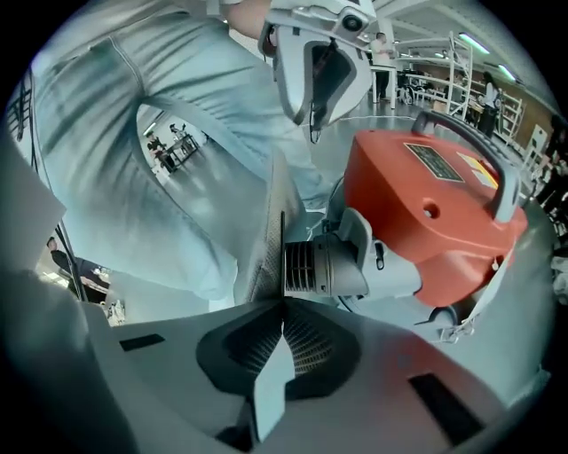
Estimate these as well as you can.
Estimate the camera's range to the grey ribbed collar at [302, 266]. (Unit: centimetres) No need to be exact. Number only. 11
Give me the range from the camera to point [398, 258]. (Unit: centimetres) No need to be exact. Number only. 8
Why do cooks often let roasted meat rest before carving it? Resting helps the meat hold on to its juices when it is cut.
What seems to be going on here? Handling or testing equipment in a workshop
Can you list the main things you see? Gripper parts, red machine with grey handle, person's legs in light-blue trousers, shelves, people, ceiling lights
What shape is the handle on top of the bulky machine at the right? A curved arch
